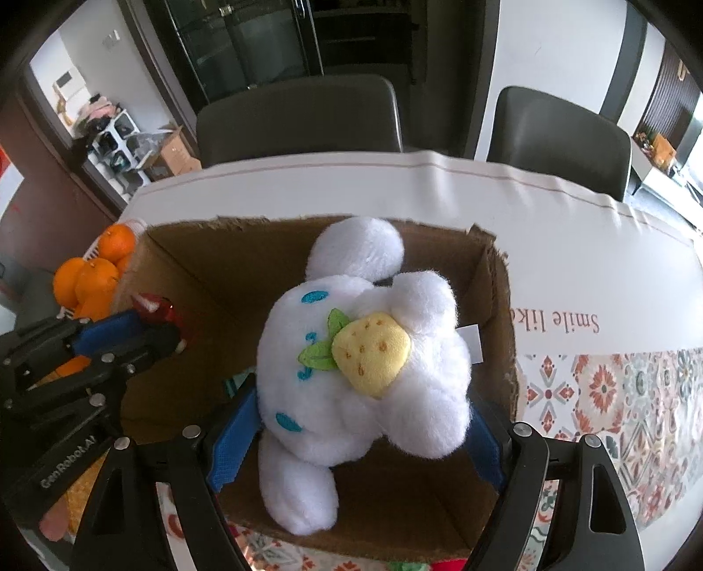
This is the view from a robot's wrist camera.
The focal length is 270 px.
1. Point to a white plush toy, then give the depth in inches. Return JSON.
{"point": [365, 359], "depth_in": 3.2}
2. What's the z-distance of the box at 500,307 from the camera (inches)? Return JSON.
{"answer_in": 4.3}
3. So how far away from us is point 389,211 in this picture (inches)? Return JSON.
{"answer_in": 12.8}
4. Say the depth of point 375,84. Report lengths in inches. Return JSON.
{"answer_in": 11.7}
